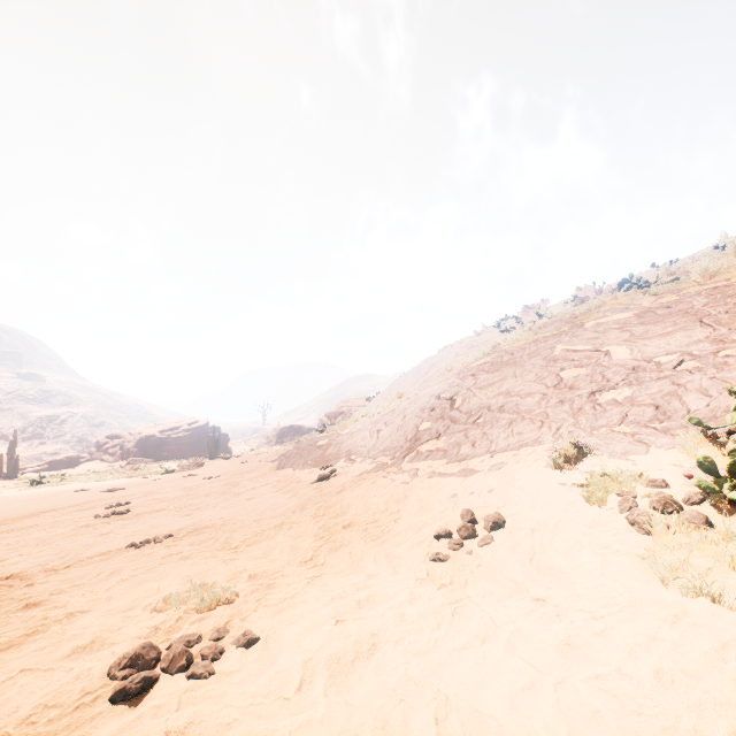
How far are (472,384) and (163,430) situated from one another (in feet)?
143

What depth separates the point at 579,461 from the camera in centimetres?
438

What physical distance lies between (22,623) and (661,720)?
14.3 feet

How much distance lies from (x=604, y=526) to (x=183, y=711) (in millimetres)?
3167

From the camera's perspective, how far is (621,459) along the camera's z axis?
13.3 ft

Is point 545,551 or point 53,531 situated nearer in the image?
point 545,551

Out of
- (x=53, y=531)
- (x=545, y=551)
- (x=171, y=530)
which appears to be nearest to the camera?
(x=545, y=551)

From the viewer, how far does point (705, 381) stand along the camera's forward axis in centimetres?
462

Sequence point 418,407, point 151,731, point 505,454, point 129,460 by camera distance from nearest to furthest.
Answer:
point 151,731
point 505,454
point 418,407
point 129,460

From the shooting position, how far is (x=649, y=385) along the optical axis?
200 inches

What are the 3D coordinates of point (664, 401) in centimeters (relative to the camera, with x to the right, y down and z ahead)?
(377, 43, 469)

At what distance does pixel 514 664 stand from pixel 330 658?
1.04 meters

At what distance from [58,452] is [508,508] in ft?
251

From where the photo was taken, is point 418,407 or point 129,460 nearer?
point 418,407

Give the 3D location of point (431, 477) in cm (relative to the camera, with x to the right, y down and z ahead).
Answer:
(97, 168, 562)

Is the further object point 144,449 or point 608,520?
point 144,449

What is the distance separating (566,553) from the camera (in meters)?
2.86

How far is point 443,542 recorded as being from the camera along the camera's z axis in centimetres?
356

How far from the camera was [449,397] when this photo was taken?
8516 mm

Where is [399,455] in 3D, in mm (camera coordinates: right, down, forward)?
(641, 1783, 7457)

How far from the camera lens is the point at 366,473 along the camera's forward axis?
7.39m

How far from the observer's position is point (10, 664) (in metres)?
2.41

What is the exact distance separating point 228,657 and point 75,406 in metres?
92.6
